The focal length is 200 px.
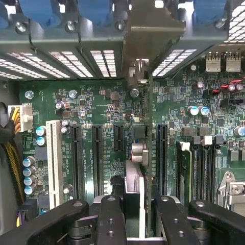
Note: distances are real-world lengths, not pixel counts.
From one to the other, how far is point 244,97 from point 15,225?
25.2 cm

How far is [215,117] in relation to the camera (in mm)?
194

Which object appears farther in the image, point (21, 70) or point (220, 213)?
point (21, 70)

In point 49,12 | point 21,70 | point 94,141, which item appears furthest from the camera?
point 94,141

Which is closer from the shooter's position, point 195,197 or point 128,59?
point 128,59

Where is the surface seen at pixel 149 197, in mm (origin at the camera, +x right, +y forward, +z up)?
(15, 112, -42)

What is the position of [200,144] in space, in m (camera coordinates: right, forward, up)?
(0.072, 0.187, -0.021)

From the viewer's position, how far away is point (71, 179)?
0.196 meters

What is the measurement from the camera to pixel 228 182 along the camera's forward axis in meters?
0.196

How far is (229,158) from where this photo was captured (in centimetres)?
19.6

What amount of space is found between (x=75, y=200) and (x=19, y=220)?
104 mm

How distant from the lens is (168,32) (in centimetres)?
8.0

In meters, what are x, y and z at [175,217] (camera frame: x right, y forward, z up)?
(0.024, 0.089, -0.042)

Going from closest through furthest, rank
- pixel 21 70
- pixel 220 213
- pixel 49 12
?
pixel 49 12 → pixel 220 213 → pixel 21 70

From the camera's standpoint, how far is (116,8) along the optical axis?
0.079 metres

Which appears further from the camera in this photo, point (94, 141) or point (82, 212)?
point (94, 141)

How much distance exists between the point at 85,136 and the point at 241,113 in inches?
5.99

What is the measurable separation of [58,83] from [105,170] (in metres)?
0.095

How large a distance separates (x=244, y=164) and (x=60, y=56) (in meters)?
0.194

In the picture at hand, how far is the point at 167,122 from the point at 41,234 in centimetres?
14.5

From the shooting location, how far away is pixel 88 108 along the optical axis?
193 millimetres

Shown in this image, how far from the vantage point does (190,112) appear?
0.185 m

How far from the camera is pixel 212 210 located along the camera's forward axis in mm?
96
